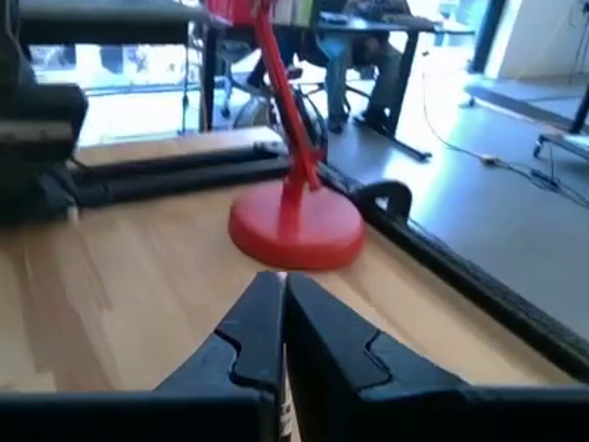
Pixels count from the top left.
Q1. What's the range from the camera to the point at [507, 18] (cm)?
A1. 483.0 cm

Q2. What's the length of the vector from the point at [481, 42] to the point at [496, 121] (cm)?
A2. 100.4 cm

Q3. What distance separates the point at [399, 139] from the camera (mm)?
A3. 3687 mm

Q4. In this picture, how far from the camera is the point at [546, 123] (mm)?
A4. 4308 mm

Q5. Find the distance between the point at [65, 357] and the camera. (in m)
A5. 0.351 m

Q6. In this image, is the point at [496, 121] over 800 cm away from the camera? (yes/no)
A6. no

